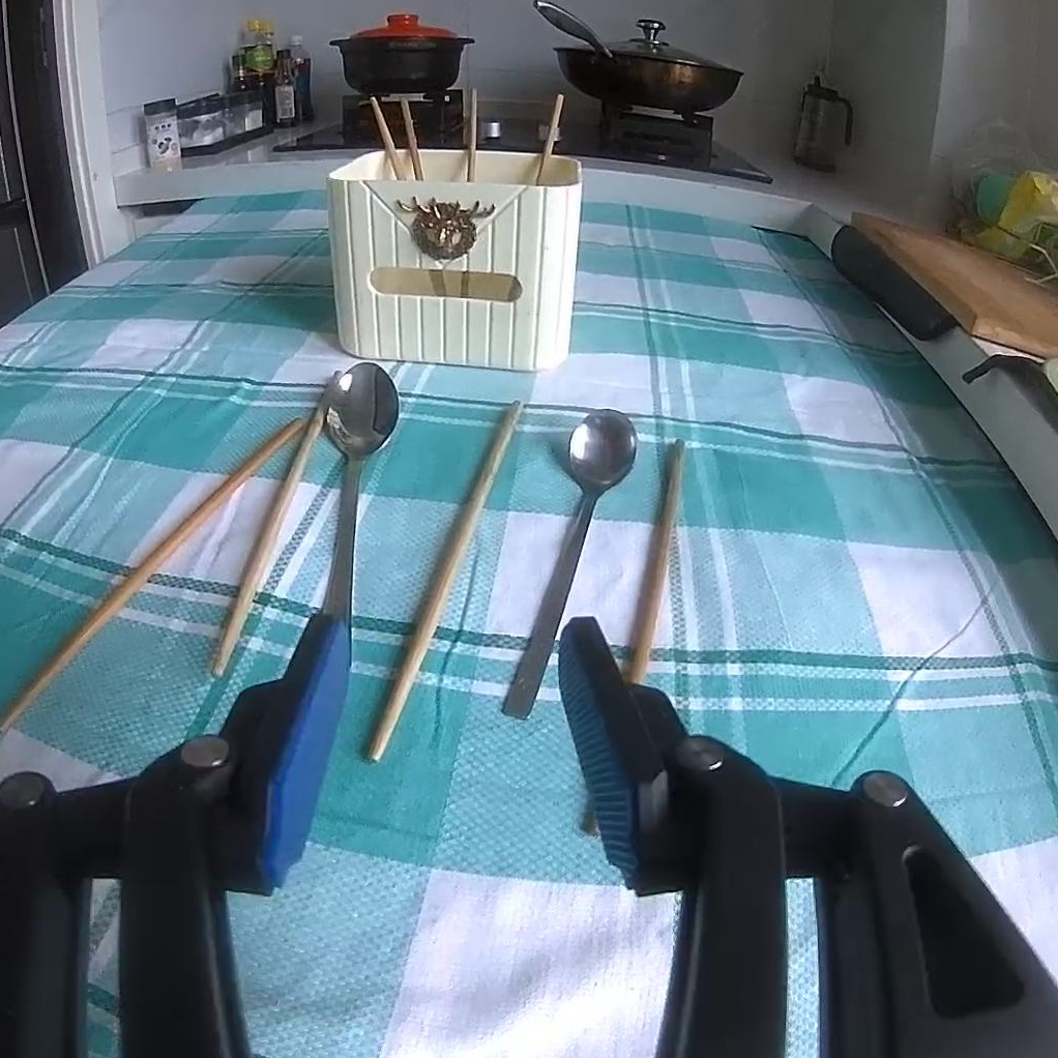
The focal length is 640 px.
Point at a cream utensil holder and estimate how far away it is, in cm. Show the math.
Pixel: (457, 274)
Endpoints: (330, 249), (575, 265)
Apparent size = √((575 − 330)² + (265 − 249)²) = 246 px
Actual size ≈ 15.8 cm
Depth = focal length × actual size ÷ apparent size = 640 × 15.8 ÷ 246 = 41.1 cm
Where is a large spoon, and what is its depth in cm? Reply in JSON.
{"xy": [360, 409], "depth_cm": 35.4}
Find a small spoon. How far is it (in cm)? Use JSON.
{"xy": [601, 445], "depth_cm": 32.4}
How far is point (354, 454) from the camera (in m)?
0.34
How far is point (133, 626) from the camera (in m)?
0.24
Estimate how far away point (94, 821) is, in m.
0.06
